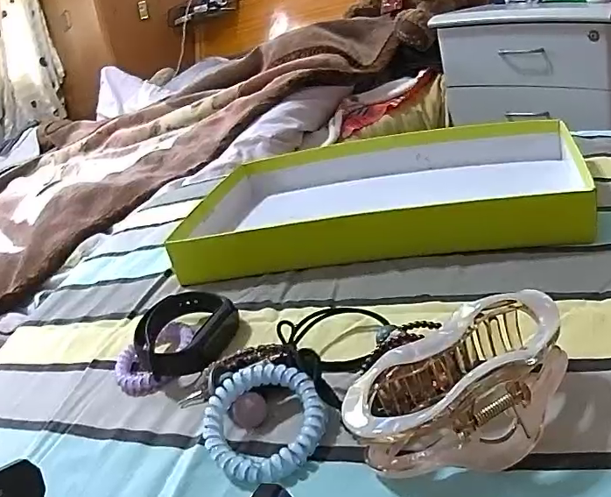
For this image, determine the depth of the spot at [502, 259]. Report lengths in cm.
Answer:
28.7 cm
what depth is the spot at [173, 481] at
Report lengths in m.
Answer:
0.212 m
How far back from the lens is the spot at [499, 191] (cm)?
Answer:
36.5 cm
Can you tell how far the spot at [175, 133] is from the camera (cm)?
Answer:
132.6 cm
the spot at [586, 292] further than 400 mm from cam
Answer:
no
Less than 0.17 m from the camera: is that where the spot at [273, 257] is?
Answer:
no
